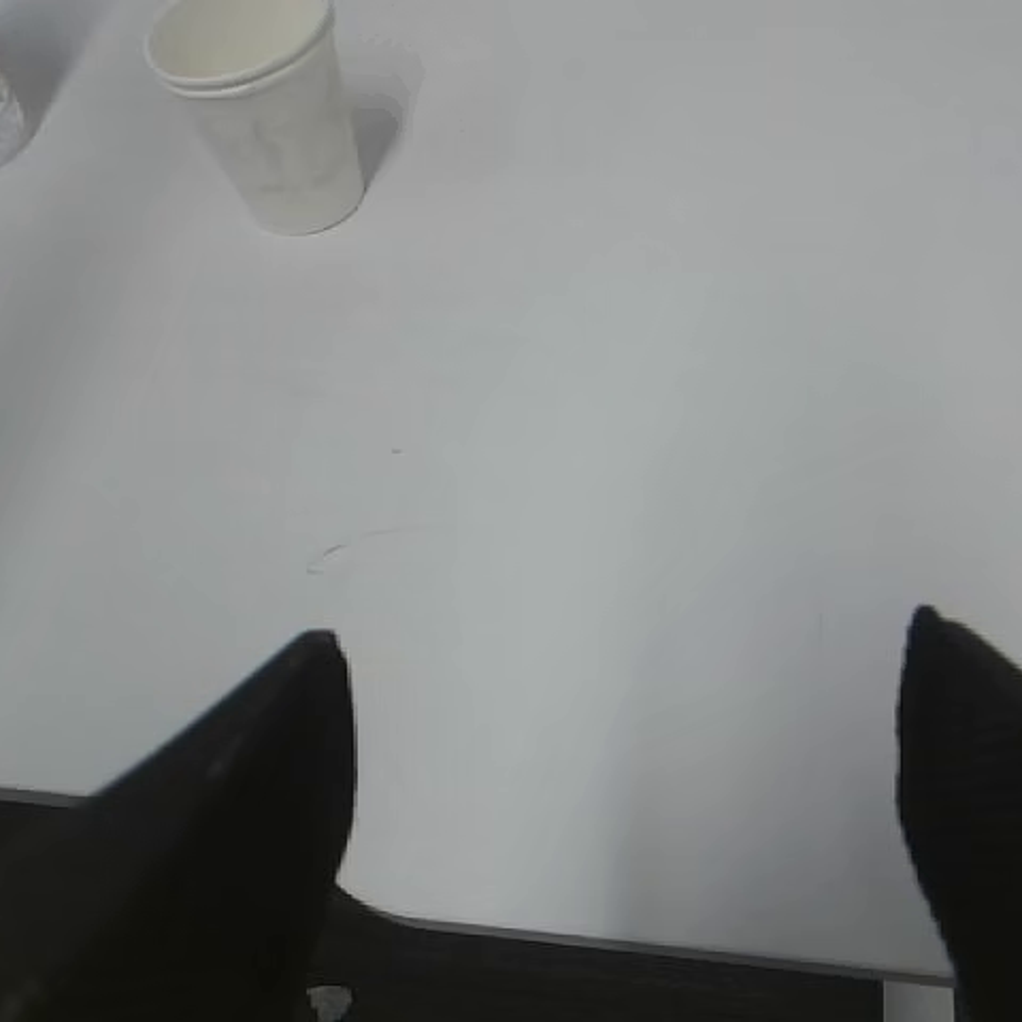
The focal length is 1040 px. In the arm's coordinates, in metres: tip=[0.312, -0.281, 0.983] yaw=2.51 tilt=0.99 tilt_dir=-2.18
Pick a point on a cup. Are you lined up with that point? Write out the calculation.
Cup: pixel (260, 111)
Going straight down, the gripper lands at: (644, 962)
Offset right in the picture: about -0.142 m
Offset up in the picture: about 0.300 m
Picture right, in the arm's axes = (cos(yaw), sin(yaw)) = (cos(2.51), sin(2.51)) = (-0.807, 0.590)
Picture up, in the arm's axes = (-sin(yaw), cos(yaw)) = (-0.590, -0.807)
Move = offset right * picture right + offset up * picture up = -0.142 * (-0.807, 0.590) + 0.300 * (-0.590, -0.807) = (-0.062, -0.326) m
Goal = tip + move = (0.312, -0.281) + (-0.062, -0.326) = (0.250, -0.607) m
Distance to move = sqrt((-0.062)^2 + (-0.326)^2) = 0.332 m
Lined up (within 0.02 m)? 0.332 >= 0.02, so no
